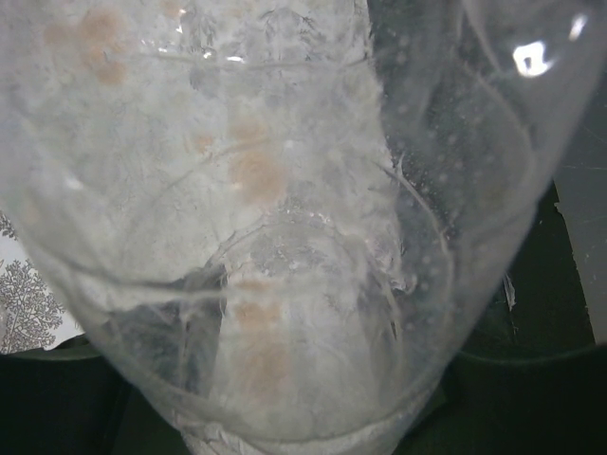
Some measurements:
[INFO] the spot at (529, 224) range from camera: 11.2 inches
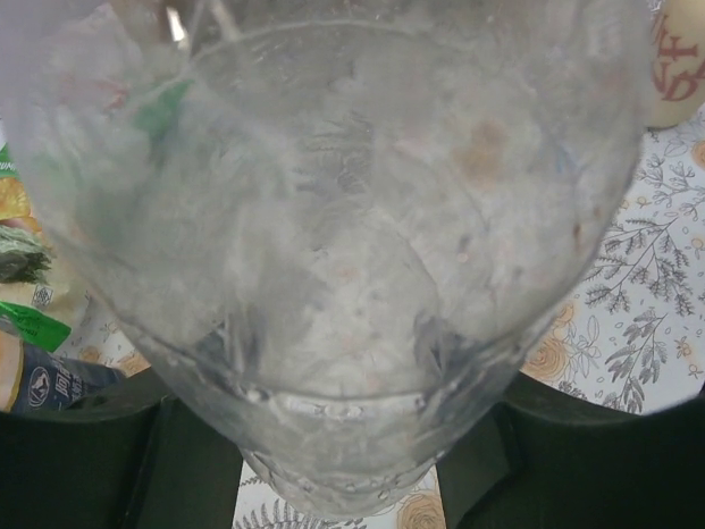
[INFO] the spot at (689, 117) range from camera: 16.2 inches
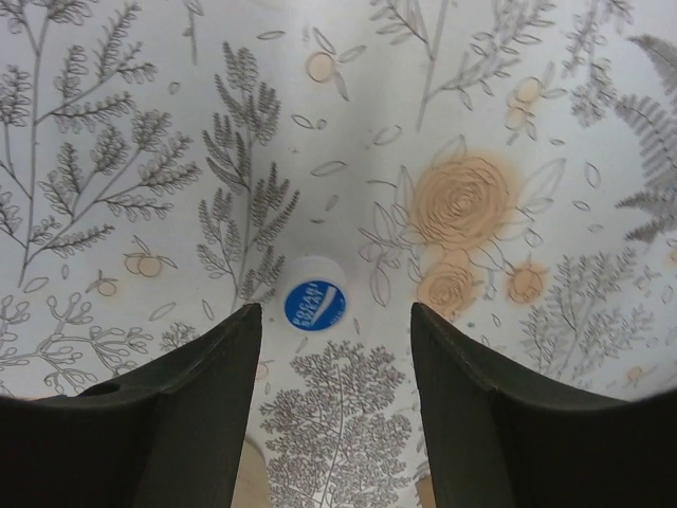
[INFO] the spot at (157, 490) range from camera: 2.7 inches
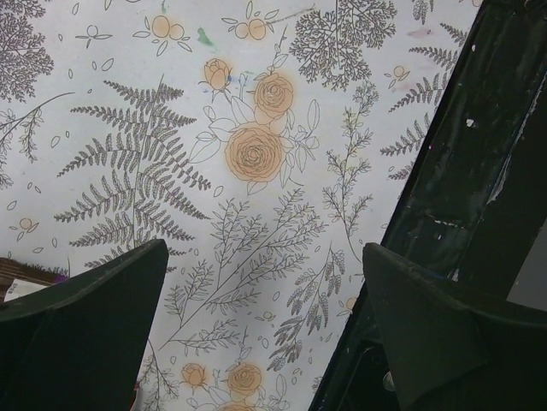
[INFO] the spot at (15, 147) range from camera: 8.3 inches
